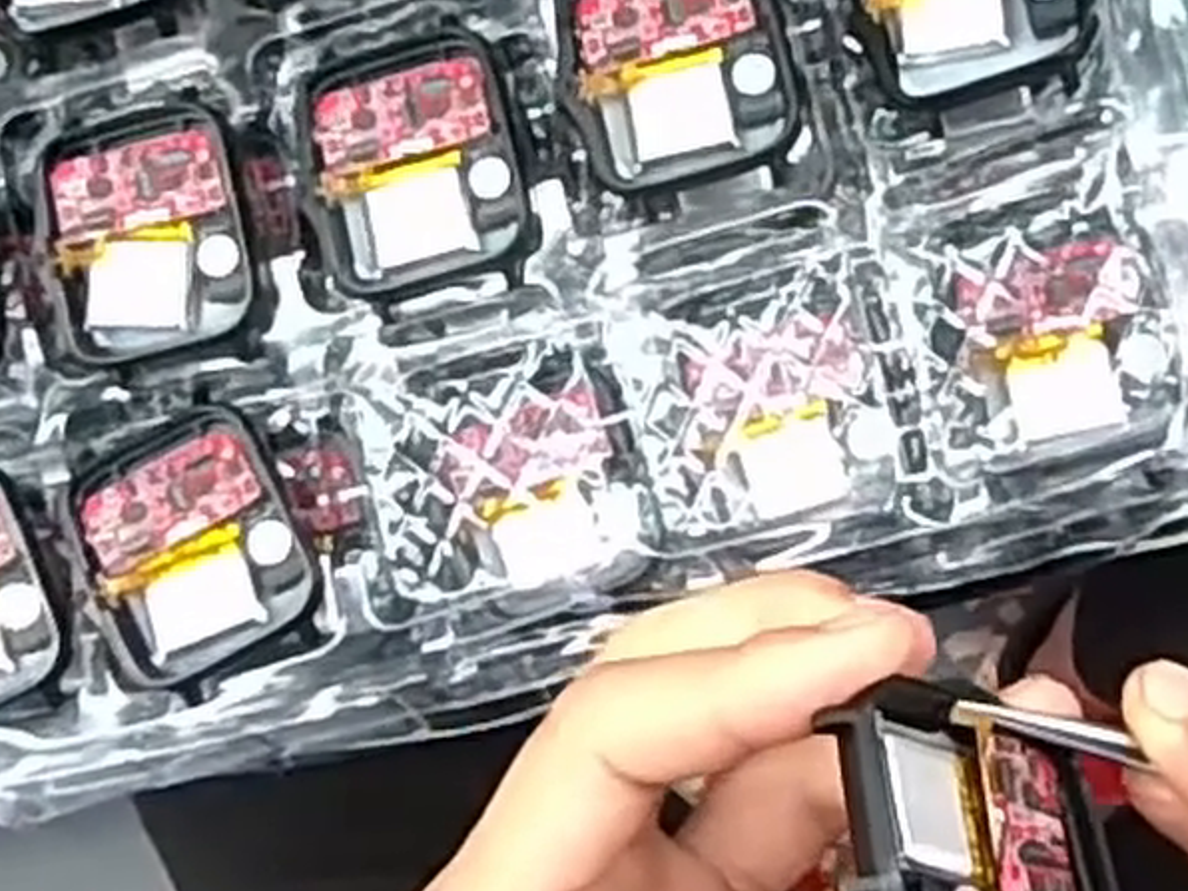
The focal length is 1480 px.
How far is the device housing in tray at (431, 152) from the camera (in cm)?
25.9
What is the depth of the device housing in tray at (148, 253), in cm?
26.3
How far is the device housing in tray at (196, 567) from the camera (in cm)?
25.9
